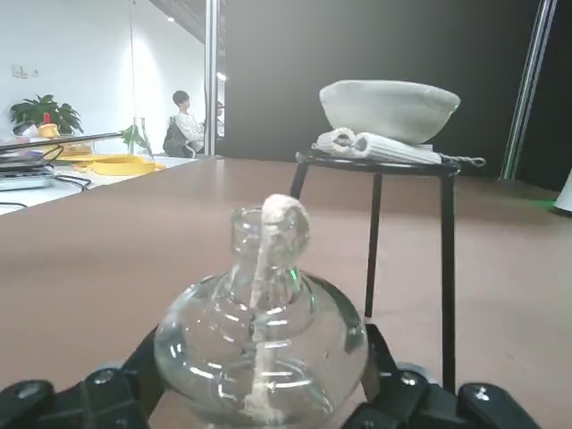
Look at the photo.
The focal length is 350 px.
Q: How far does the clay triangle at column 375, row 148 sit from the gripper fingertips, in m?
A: roughly 0.092 m
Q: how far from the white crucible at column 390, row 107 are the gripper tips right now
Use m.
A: roughly 0.110 m
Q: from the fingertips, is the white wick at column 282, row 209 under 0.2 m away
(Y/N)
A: Y.
